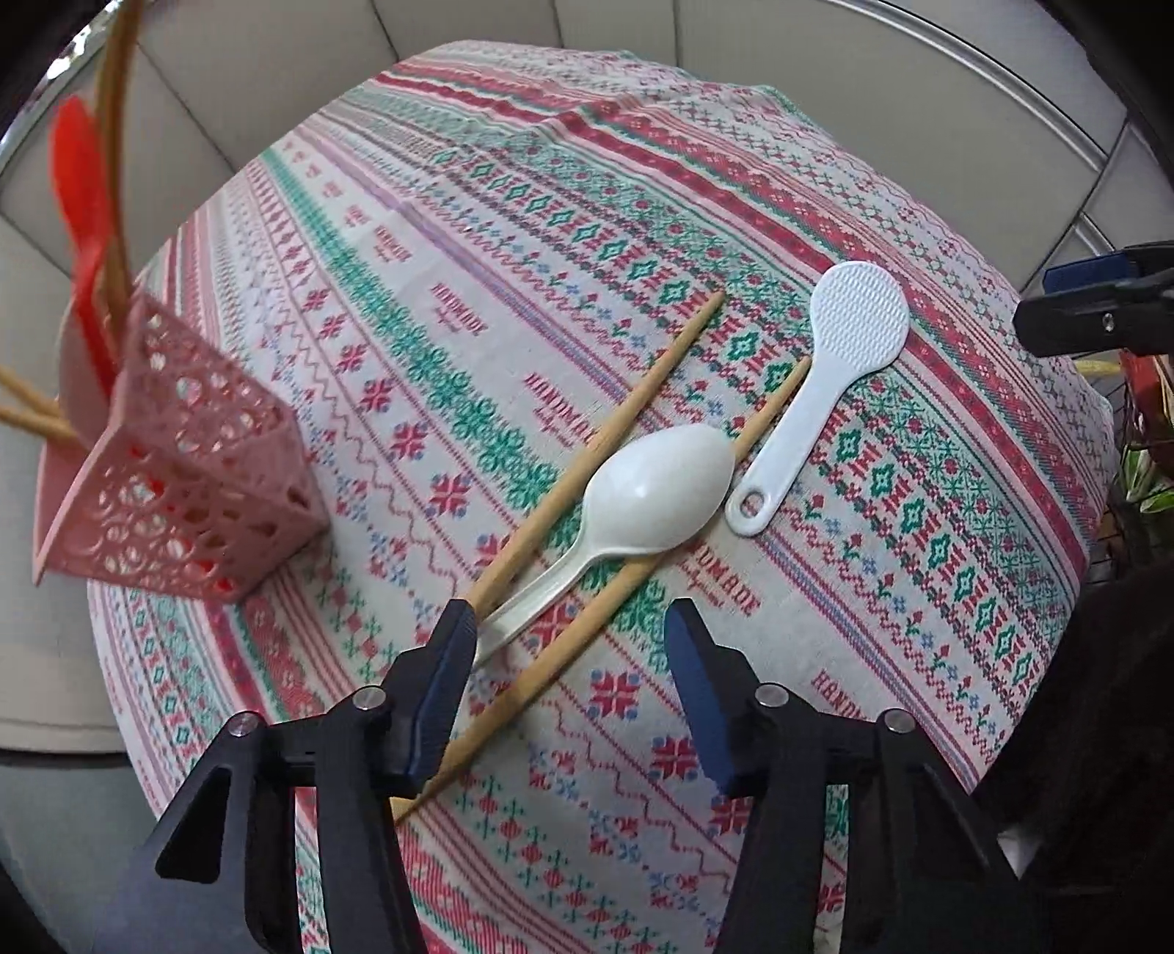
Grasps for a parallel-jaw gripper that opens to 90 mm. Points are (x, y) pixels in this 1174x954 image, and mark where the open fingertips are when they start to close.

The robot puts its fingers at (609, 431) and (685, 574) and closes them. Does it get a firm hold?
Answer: Yes

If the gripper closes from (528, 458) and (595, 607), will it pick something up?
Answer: No

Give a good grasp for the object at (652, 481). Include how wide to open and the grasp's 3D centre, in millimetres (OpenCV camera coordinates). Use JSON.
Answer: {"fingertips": [[608, 424], [697, 578]], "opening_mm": 58, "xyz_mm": [24, 0, 140]}

